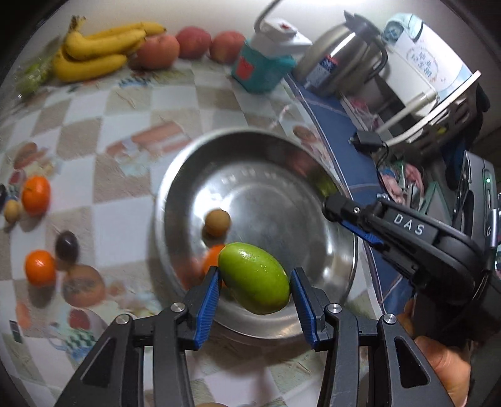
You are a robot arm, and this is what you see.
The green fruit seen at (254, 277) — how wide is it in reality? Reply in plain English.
About 34 millimetres, judging by the image.
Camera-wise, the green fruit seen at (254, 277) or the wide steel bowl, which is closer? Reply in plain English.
The green fruit is the nearer one.
